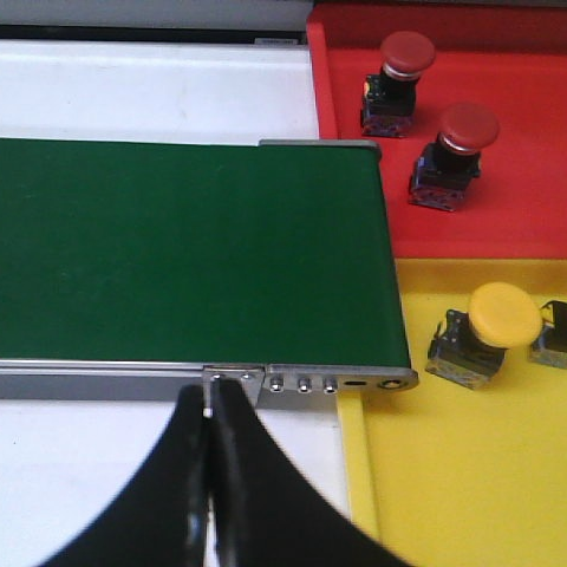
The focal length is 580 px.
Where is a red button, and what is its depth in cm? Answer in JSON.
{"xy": [408, 52], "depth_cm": 40.5}
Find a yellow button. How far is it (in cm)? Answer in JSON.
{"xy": [506, 318], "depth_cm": 30.7}
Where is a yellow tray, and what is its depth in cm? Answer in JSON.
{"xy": [466, 477], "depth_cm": 33.8}
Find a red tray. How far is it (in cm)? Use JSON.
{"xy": [515, 62], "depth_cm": 50.2}
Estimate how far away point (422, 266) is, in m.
0.379
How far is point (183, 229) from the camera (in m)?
0.340
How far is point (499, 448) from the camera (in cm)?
34.6
